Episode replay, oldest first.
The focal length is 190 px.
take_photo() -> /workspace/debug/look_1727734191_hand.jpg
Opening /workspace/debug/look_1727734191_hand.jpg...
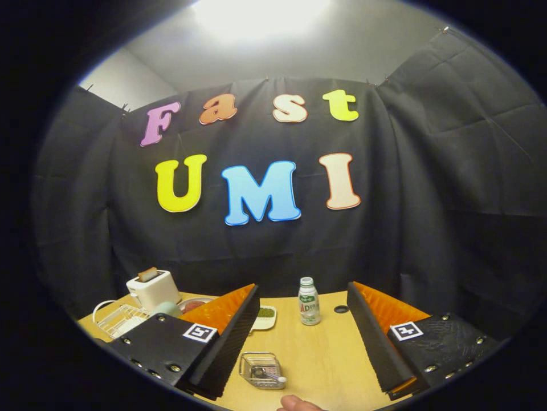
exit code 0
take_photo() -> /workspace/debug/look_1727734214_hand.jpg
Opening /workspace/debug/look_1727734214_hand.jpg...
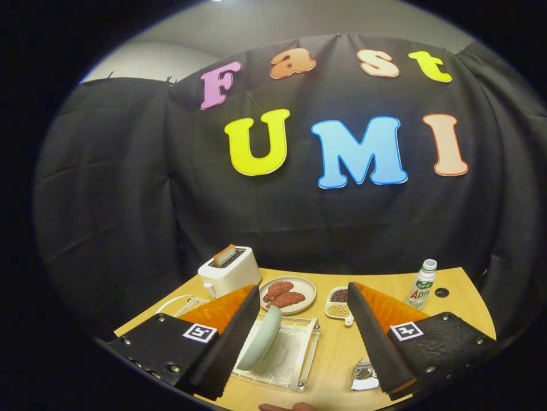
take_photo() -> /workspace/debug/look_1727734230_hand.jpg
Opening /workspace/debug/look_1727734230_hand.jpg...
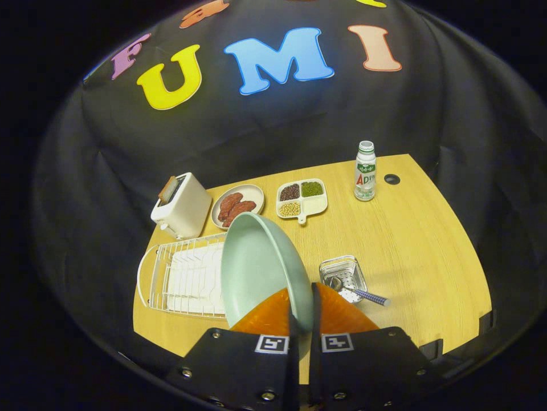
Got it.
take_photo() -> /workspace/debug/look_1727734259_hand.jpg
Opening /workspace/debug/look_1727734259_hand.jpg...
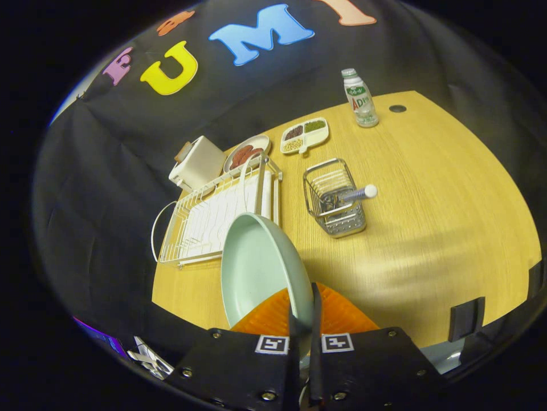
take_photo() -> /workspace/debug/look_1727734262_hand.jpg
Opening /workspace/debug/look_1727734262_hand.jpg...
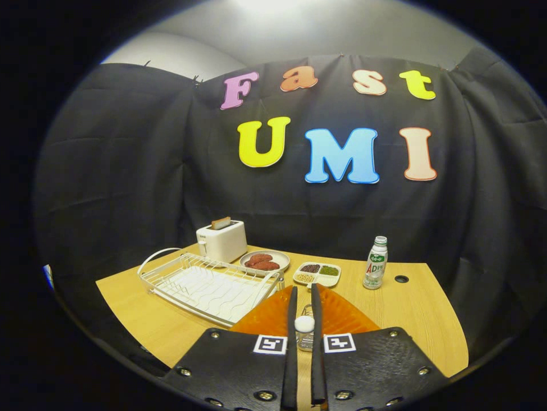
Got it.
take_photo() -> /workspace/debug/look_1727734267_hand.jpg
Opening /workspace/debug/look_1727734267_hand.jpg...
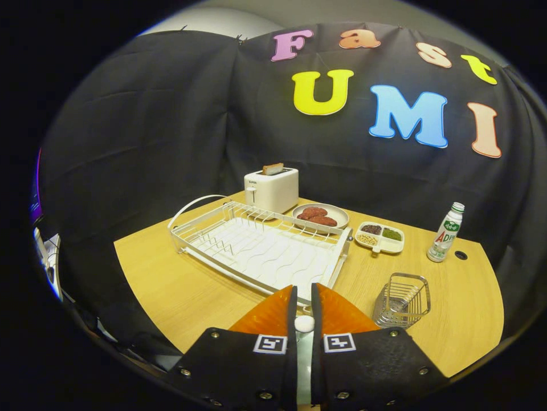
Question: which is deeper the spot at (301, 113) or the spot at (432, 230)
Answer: The spot at (301, 113), I'd say.

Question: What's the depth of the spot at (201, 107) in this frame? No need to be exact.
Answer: 33 inches.

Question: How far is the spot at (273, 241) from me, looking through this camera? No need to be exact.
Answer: I'd estimate 20 inches.

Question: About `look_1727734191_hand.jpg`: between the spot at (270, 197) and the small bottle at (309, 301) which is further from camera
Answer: It would be the spot at (270, 197).

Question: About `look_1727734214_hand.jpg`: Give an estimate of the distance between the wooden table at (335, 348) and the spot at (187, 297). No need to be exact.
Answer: Straight line: 22 inches.

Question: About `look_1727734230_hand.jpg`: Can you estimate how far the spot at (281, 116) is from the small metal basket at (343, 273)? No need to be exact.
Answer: approx 25 inches

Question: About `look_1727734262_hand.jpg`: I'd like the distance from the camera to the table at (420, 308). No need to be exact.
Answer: Its depth is about 12 inches.

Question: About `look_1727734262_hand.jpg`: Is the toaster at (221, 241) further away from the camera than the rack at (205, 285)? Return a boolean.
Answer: true

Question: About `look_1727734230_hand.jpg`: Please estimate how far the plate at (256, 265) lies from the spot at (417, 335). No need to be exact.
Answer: Roughly 14 inches in a straight line.

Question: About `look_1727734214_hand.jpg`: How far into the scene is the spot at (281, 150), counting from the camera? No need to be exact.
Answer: Estimated at 28 inches.

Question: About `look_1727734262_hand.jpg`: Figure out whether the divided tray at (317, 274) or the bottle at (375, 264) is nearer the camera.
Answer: The bottle is in front.

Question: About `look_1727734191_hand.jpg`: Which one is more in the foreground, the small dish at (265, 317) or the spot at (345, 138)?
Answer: The small dish at (265, 317) is closer to the camera.

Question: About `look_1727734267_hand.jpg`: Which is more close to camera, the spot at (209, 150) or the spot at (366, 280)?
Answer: The spot at (366, 280) is closer.

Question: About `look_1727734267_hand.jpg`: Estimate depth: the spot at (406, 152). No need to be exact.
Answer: I'd say 23 inches.

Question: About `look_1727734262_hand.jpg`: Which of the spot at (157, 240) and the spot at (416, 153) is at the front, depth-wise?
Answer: The spot at (416, 153) is nearer the lens.

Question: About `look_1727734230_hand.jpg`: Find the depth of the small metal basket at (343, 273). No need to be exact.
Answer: Close to 14 inches.

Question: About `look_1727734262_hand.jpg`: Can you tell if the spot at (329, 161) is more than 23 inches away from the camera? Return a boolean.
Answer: true

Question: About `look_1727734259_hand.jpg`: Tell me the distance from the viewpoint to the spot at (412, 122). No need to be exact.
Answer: About 14 inches.

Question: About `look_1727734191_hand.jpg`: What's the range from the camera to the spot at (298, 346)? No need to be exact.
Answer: Approximately 14 inches.

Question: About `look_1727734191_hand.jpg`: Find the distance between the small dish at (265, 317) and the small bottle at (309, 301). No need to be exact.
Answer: Looks like 8 inches.

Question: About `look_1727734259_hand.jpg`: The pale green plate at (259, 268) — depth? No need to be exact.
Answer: 8 inches from the camera.

